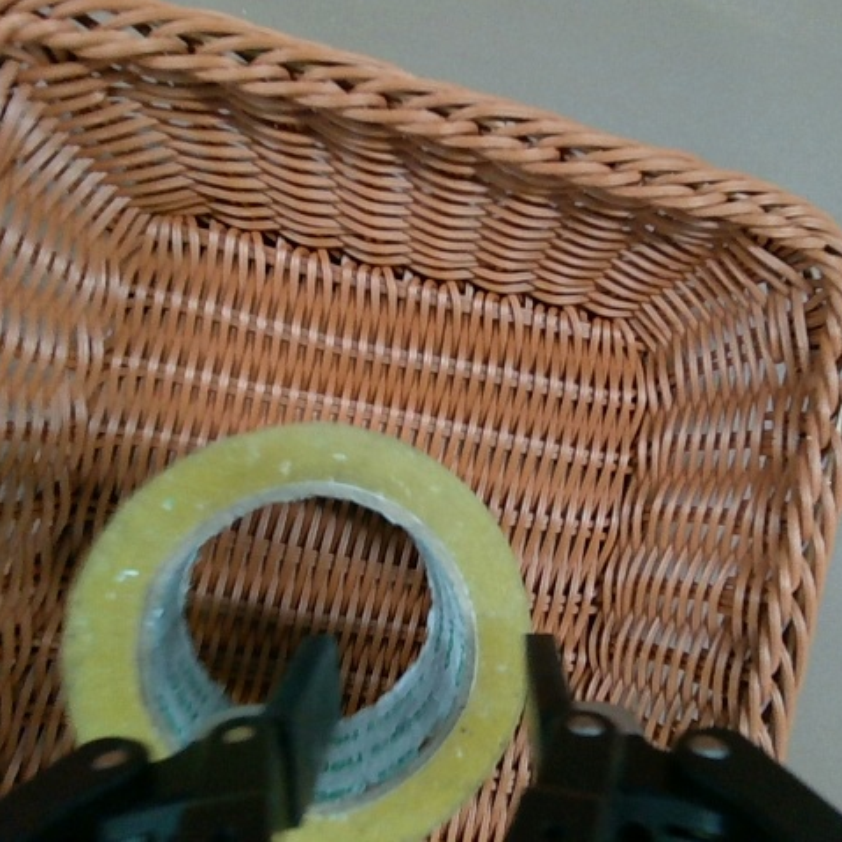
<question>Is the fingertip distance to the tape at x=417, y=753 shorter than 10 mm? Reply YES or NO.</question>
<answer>NO.</answer>
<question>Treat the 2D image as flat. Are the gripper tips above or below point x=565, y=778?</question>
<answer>Above.</answer>
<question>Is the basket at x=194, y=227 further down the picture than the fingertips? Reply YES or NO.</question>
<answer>NO.</answer>
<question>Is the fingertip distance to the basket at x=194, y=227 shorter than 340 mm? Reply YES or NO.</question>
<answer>YES.</answer>
